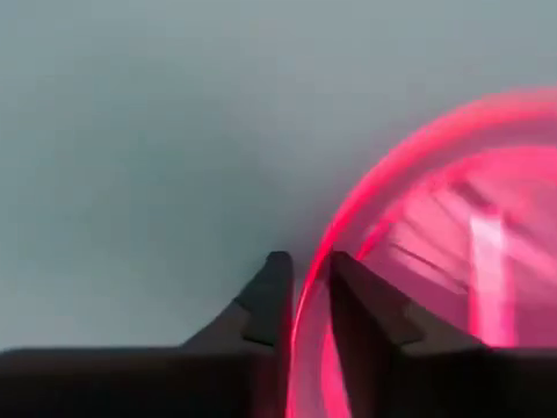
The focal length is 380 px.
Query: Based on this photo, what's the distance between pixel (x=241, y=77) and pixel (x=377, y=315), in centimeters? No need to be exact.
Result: 6
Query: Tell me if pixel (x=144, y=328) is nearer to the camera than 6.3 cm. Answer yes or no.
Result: No.
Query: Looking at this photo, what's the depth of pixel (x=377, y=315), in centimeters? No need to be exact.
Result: 7
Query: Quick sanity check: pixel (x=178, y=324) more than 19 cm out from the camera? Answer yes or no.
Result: No.
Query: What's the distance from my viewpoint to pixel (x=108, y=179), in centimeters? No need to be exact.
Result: 8
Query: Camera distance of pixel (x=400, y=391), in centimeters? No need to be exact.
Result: 6
